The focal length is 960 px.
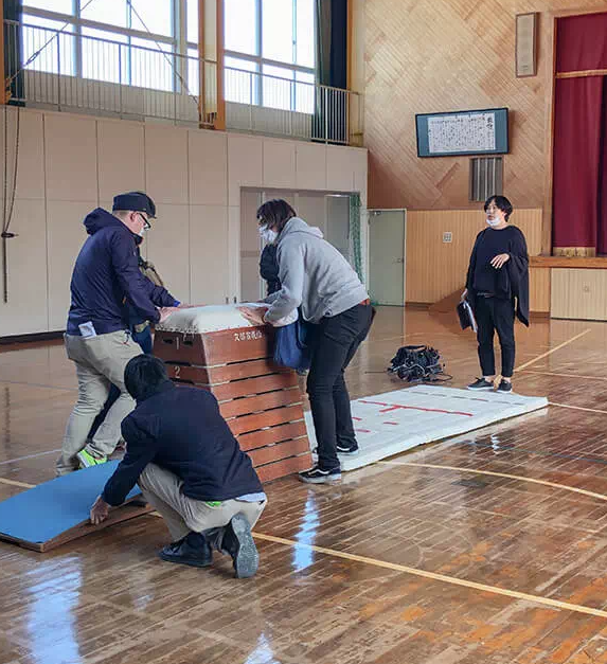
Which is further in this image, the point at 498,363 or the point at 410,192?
the point at 410,192

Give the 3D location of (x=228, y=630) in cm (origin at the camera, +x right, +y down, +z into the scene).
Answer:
(-27, 106, 341)

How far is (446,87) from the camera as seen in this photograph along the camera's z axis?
1777cm

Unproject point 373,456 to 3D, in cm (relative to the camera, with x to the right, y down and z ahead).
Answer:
(43, 77, 594)

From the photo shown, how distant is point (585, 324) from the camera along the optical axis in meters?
15.3

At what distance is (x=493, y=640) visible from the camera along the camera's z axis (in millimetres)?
3327

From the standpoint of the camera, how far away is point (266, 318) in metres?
5.40

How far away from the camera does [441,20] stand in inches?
694

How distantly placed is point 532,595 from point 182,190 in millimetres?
12079

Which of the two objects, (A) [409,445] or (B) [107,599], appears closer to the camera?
(B) [107,599]

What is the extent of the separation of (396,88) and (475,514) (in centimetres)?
1466

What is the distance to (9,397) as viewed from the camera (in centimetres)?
846

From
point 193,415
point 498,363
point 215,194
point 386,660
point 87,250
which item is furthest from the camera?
point 215,194

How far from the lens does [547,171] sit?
16688 millimetres

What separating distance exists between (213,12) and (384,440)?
36.9 ft

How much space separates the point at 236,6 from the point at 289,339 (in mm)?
12689

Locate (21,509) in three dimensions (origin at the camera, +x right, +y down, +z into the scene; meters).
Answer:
(-1.37, 0.87, 4.67)

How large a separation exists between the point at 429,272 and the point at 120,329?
1364cm

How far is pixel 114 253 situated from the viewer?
5.27 m

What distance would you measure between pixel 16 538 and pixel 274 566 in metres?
1.21

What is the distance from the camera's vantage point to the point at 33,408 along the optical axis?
312 inches

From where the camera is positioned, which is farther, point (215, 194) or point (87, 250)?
point (215, 194)

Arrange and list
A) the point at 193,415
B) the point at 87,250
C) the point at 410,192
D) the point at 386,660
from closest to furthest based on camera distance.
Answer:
1. the point at 386,660
2. the point at 193,415
3. the point at 87,250
4. the point at 410,192
